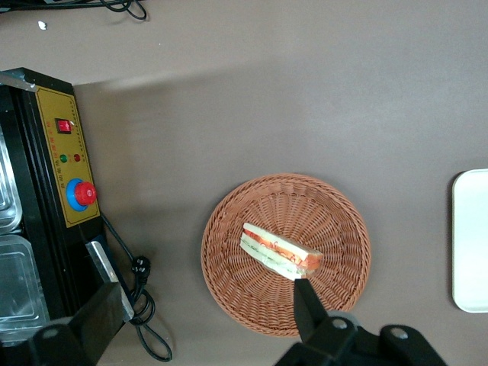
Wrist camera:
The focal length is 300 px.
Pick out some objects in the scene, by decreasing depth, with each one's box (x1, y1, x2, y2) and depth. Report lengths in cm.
- black power cord: [101, 213, 172, 362], 57.3 cm
- brown wicker basket: [201, 174, 371, 336], 53.9 cm
- white tray: [452, 169, 488, 313], 52.1 cm
- clear plastic container: [0, 235, 49, 345], 47.8 cm
- black yellow control box: [0, 69, 104, 319], 45.3 cm
- clear plastic container: [0, 129, 22, 235], 45.0 cm

